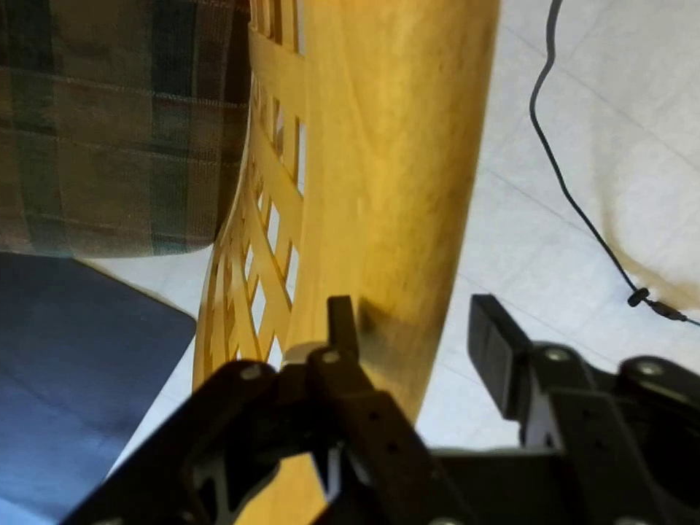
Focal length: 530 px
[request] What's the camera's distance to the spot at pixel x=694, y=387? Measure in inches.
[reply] 4.6 inches
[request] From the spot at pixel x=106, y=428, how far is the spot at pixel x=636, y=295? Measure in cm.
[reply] 144.7 centimetres
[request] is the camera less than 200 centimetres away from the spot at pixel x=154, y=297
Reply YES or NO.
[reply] YES
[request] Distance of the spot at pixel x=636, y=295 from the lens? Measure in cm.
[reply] 134.3 centimetres
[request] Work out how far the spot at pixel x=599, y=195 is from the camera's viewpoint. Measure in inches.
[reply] 47.6 inches
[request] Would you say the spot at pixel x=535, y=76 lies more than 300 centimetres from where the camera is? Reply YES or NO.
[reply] NO
